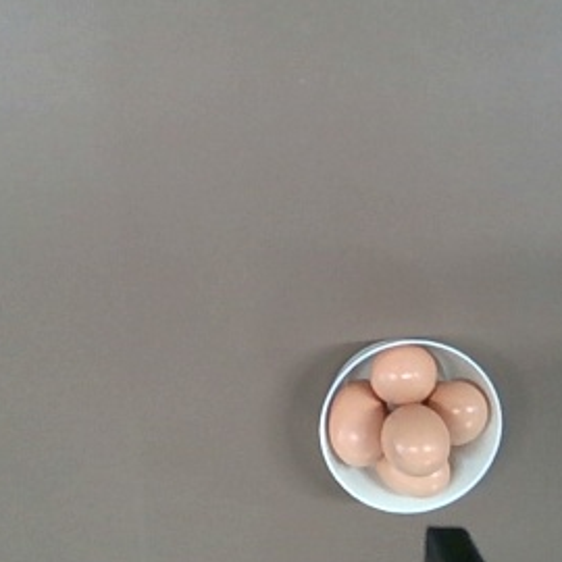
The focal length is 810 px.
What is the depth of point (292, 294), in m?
0.550
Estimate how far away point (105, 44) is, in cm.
52.1
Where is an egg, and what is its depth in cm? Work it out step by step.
Pixel: (458, 402)
Edge pixels: (446, 383), (478, 434)
Apparent size = √((478 - 446)² + (434 - 383)²) = 60 px
True size ≈ 3.7 cm
Distance = focal length · true size / apparent size = 810 · 3.7 / 60 = 50.0 cm
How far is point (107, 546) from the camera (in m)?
0.578
